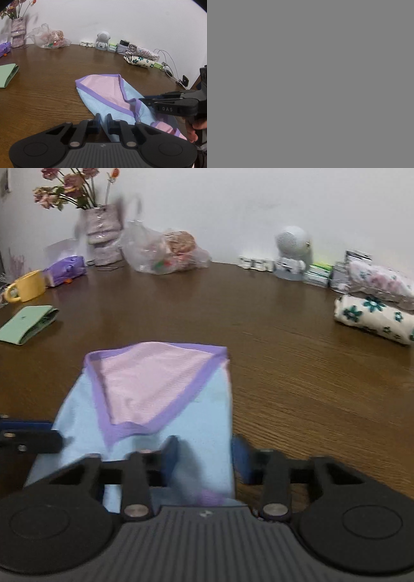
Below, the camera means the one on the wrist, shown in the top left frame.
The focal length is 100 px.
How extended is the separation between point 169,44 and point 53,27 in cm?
95.3

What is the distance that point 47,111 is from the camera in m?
0.156

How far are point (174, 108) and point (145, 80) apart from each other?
0.255 meters

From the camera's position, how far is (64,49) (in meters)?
0.465

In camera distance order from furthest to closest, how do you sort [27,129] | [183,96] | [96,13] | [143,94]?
[96,13] → [143,94] → [183,96] → [27,129]

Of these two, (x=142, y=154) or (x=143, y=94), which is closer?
(x=142, y=154)

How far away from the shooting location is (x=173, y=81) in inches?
19.32

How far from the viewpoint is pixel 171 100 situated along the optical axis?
0.474 ft

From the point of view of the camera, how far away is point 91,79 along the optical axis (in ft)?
0.856

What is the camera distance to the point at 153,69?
52.1 cm

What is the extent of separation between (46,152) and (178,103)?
0.180 m

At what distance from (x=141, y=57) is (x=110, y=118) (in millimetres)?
434

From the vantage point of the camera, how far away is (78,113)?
172 mm

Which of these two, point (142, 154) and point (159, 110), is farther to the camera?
point (159, 110)

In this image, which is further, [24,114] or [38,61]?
[38,61]

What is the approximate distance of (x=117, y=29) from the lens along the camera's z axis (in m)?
0.564

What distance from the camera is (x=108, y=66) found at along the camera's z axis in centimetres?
37.8

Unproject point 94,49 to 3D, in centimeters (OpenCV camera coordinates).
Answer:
(-5.5, -26.8, 55.1)

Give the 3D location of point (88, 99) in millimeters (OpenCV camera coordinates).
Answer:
(-31, 13, 197)

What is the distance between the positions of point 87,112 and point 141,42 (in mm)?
699

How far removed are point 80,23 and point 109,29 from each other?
0.680ft

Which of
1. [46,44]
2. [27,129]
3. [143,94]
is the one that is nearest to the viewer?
[27,129]

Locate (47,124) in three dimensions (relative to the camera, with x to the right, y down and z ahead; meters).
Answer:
(-0.093, 0.052, 0.137)
